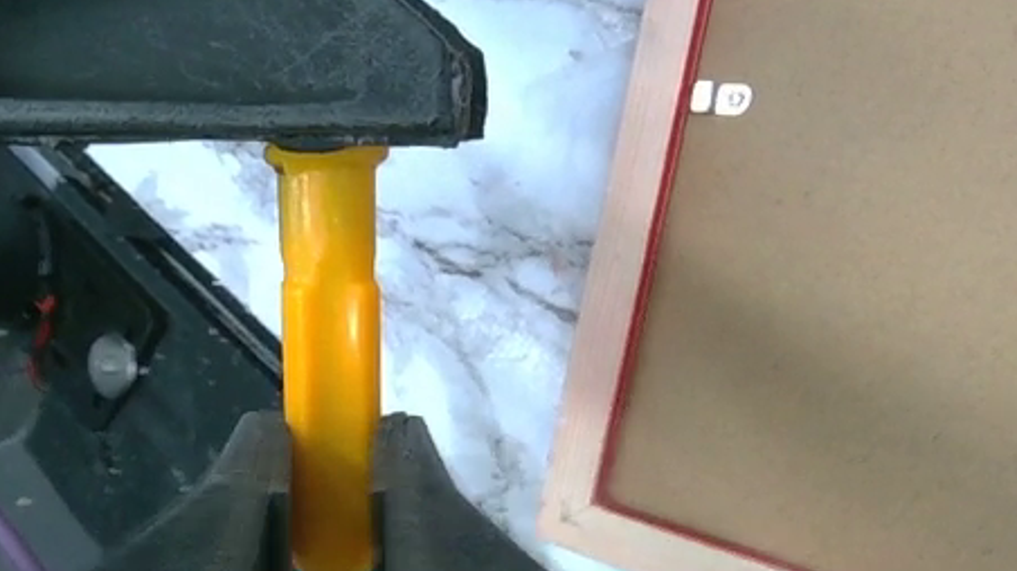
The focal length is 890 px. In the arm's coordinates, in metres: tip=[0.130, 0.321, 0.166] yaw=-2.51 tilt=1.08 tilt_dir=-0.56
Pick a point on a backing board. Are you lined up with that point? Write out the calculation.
Backing board: at (831, 372)
Where the gripper would land if it went straight down: (620, 421)
Gap right in the image ≈ 0.055 m
Gap up in the image ≈ 0.013 m
Image right, in the arm's axes = (cos(yaw), sin(yaw)) = (cos(-2.51), sin(-2.51)) = (-0.807, -0.590)
Image up, in the arm's axes = (-sin(yaw), cos(yaw)) = (0.590, -0.807)
Move = gap right × image right + gap up × image up = 0.055 × (-0.807, -0.590) + 0.013 × (0.590, -0.807) = (-0.037, -0.043) m
Target = tip + move = (0.130, 0.321) + (-0.037, -0.043) = (0.093, 0.278) m
Length of the move = √((-0.037)² + (-0.043)²) = 0.057 m
Lined up (within 0.02 m)? 0.057 ≥ 0.02, so no
